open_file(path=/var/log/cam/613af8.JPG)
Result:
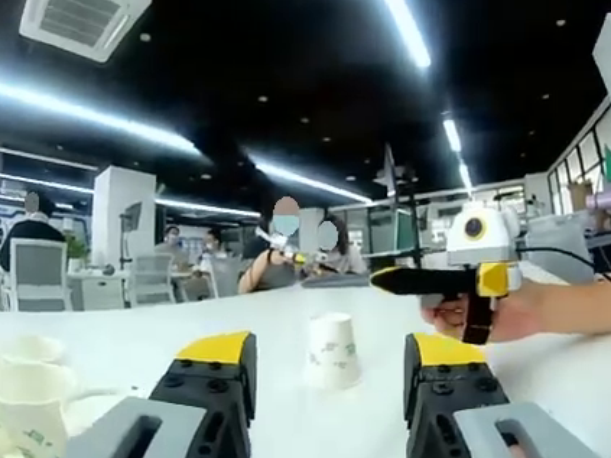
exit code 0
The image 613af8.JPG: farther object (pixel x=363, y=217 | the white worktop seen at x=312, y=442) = pixel x=363, y=217
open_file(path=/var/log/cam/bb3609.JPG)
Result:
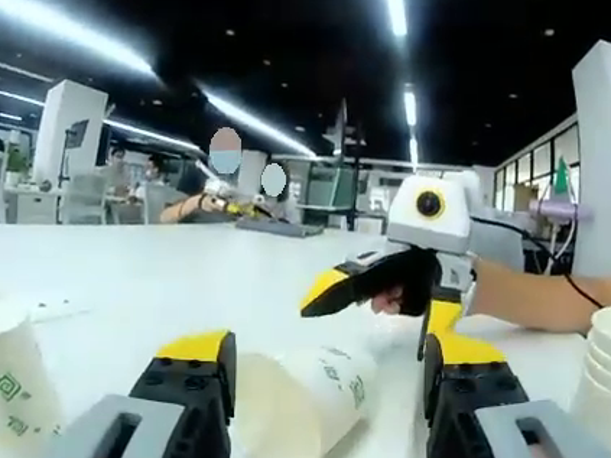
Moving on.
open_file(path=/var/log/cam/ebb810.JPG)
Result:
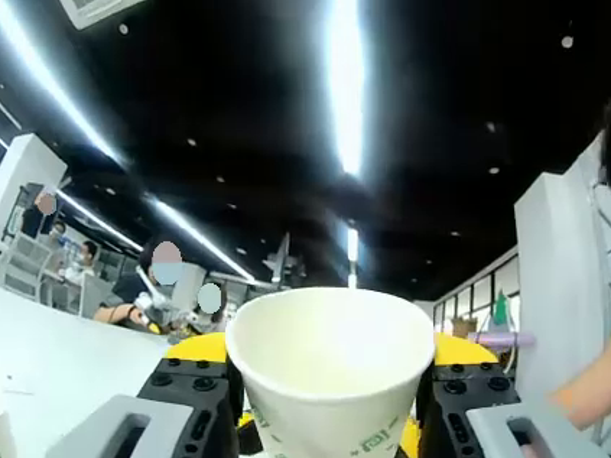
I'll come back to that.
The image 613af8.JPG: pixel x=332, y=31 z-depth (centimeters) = 216
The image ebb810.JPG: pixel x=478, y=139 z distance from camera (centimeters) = 237
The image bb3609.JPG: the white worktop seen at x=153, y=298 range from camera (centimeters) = 37
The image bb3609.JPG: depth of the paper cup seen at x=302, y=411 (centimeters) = 13
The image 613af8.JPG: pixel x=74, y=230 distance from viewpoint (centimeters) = 446
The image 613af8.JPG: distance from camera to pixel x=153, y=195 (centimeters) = 482
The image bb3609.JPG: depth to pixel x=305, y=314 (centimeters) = 21
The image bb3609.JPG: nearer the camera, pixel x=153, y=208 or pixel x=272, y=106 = pixel x=153, y=208
